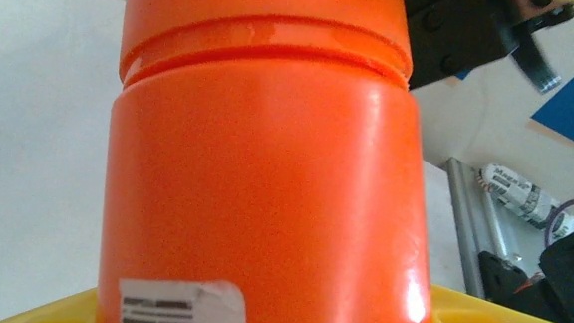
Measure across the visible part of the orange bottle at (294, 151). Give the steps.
True size ≈ 4.7 cm
Edges: (110, 151), (420, 151)
Size in pixels = 420 - 110 = 310 px
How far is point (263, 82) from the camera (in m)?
0.048
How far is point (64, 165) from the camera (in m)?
0.371
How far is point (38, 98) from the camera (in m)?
0.419
